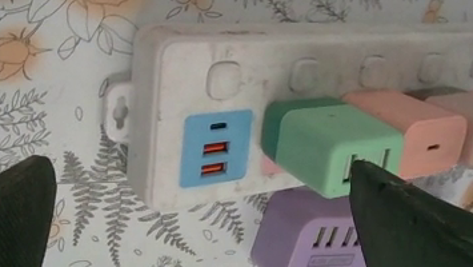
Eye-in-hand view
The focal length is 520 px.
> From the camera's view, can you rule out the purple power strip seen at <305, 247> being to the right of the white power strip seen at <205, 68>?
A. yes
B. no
B.
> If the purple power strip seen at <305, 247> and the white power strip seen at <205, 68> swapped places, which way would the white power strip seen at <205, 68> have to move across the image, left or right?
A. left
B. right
B.
